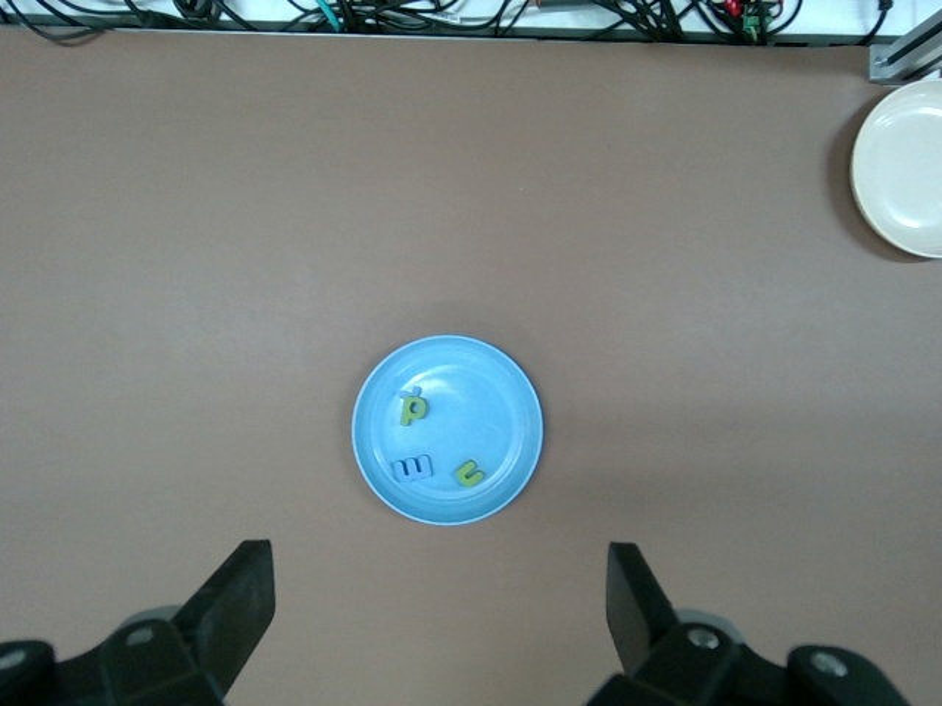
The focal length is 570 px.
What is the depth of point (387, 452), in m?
0.615
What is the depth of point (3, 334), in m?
0.604
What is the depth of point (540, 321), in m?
0.630
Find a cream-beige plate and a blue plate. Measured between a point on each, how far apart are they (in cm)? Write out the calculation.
Cream-beige plate: pixel (901, 146), depth: about 63.6 cm
Blue plate: pixel (508, 399), depth: about 62.0 cm
Offset in the image plane: about 52.6 cm
Depth offset = 63.6 - 62.0 = 1.6 cm
Distance = sqrt(offset in the image plane^2 + depth offset^2) = sqrt(52.6^2 + 1.6^2) = 52.6 cm
